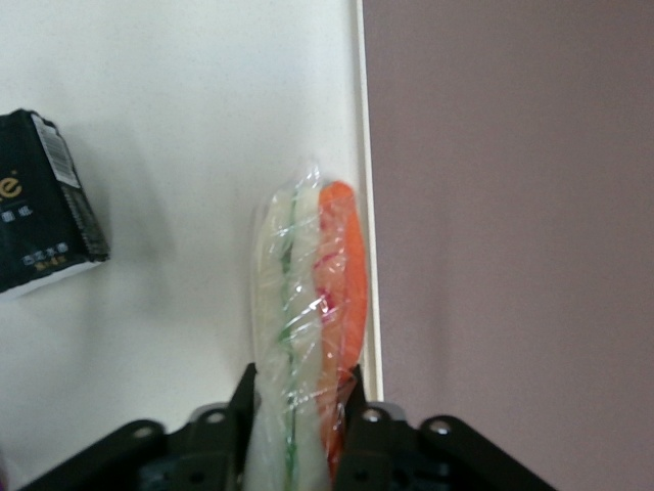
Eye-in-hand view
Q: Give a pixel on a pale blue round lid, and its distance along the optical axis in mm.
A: Not in frame
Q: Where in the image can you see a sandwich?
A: (307,297)
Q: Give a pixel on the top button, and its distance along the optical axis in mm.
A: Not in view
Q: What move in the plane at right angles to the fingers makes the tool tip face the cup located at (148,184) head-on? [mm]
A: Not in frame
